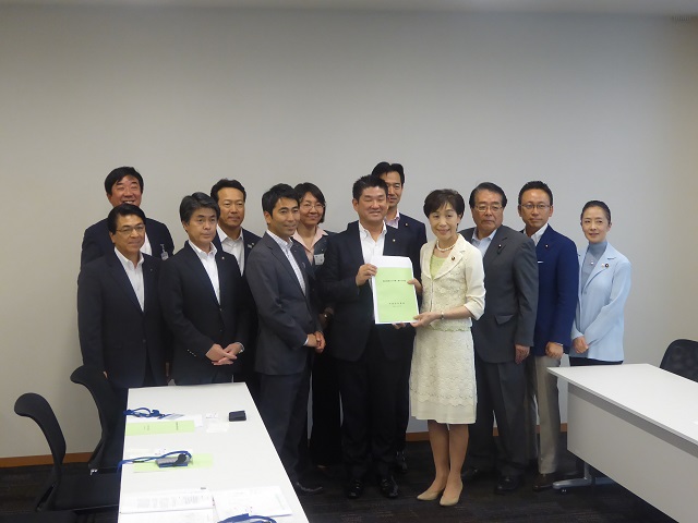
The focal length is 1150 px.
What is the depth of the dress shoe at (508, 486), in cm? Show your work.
Edges: (495, 484), (521, 484)
Real size across the view ~ 14.1 cm
Size in the image = 521 - 495 = 26 px
Depth = focal length * real size / size in the image = 1150 * 14.1 / 26 = 623.7 cm
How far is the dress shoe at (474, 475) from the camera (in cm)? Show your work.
Edges: (461, 473), (489, 475)
Real size across the view ~ 16.0 cm
Size in the image = sqrt((489 - 461)**2 + (475 - 473)**2) = 28 px
Depth = focal length * real size / size in the image = 1150 * 16.0 / 28 = 657.1 cm
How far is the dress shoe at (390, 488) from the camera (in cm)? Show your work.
Edges: (390, 474), (390, 499)
Real size across the view ~ 13.5 cm
Size in the image = 499 - 474 = 25 px
Depth = focal length * real size / size in the image = 1150 * 13.5 / 25 = 621.0 cm
